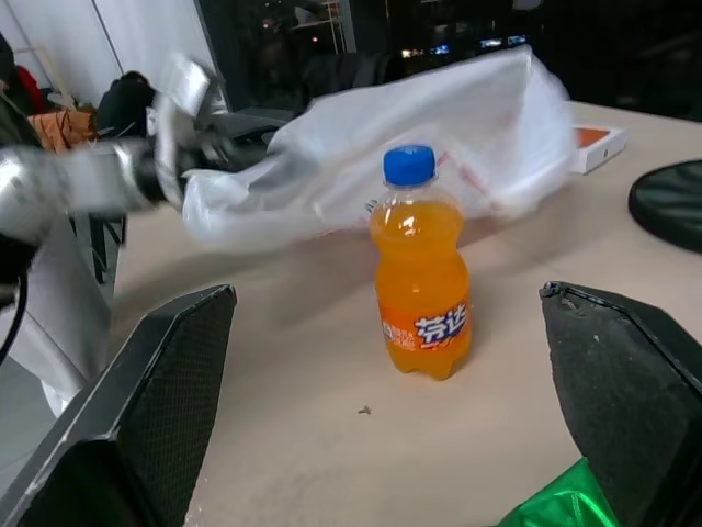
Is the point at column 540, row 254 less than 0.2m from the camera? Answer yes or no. No.
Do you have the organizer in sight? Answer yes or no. No.
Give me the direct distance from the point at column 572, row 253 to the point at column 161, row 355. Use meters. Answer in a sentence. Taking depth into account, the point at column 572, row 253 and the point at column 161, row 355 are 0.39m apart.
